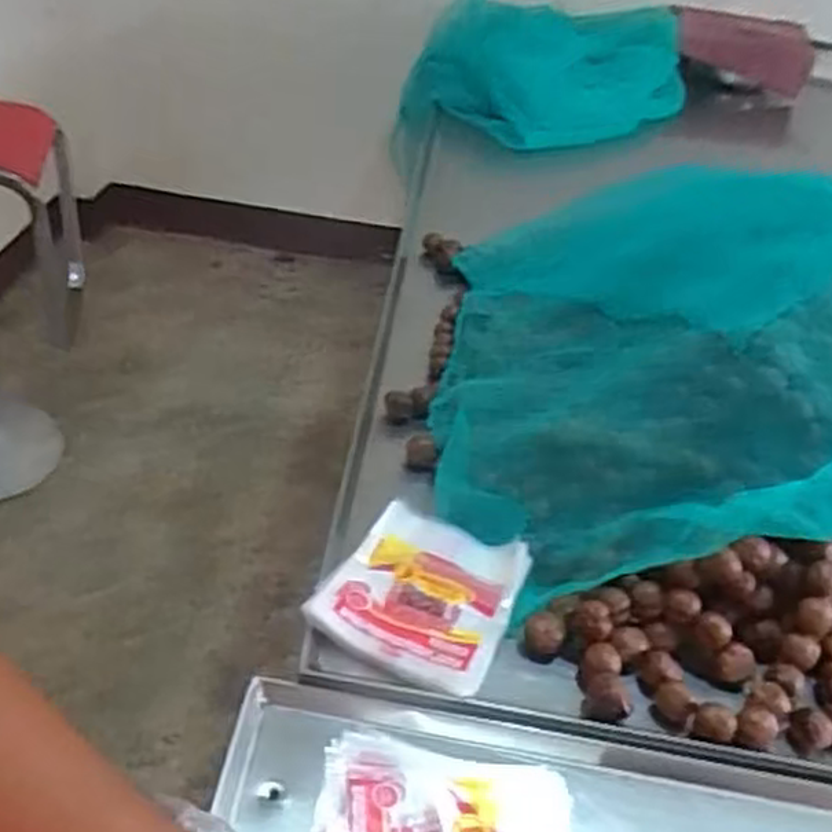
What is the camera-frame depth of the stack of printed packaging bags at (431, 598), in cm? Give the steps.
Edges: (316, 588), (495, 658)
Physical span across the line of sight ≈ 17.8 cm
Apparent span = √((495 - 316)² + (658 - 588)²) = 192 px
Focal length ≈ 930 px
Depth = focal length · physical span / apparent span = 930 · 17.8 / 192 = 86.2 cm
